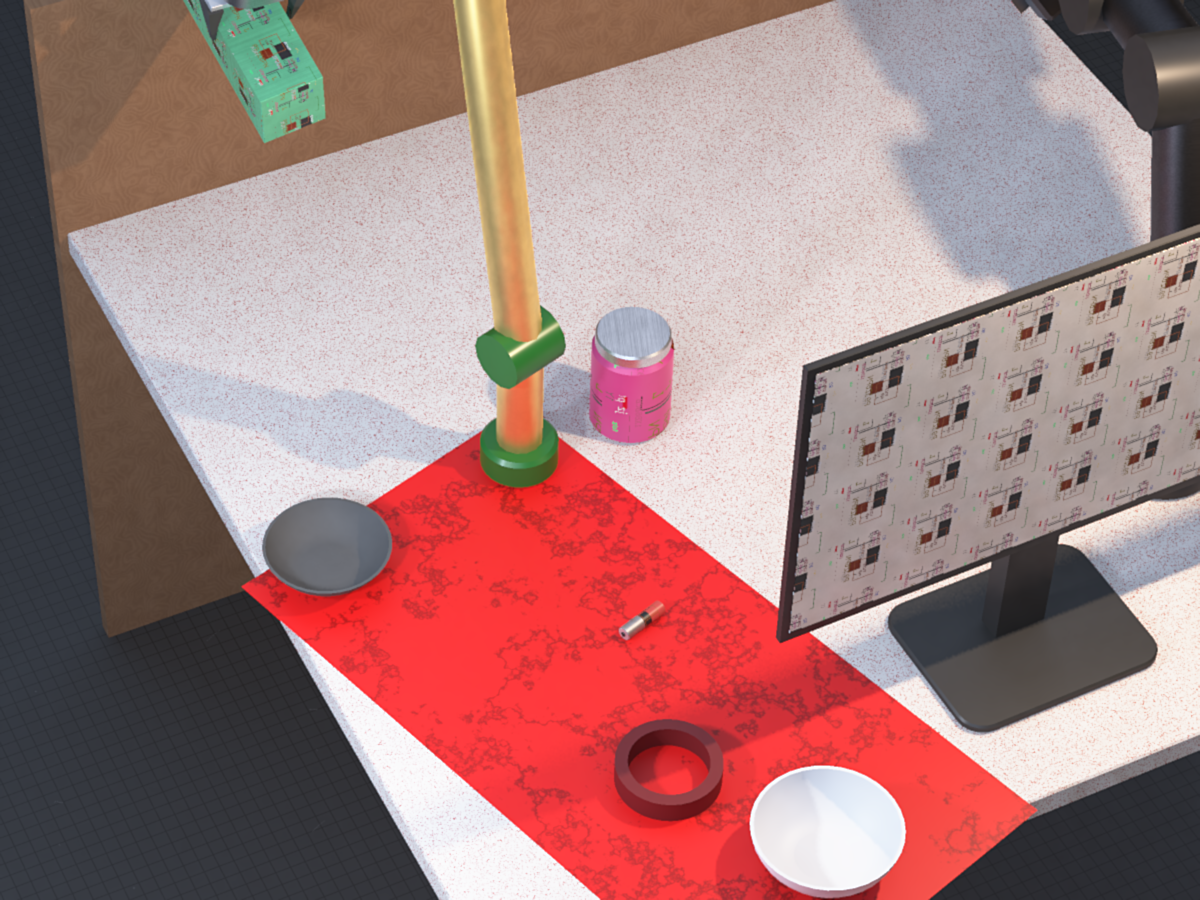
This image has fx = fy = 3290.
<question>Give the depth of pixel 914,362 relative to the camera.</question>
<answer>2.76 m</answer>
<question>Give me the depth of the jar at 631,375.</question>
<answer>3.23 m</answer>
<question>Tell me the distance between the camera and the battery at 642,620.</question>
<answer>3.13 m</answer>
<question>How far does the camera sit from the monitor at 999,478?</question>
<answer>2.93 m</answer>
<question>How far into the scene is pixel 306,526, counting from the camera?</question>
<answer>3.20 m</answer>
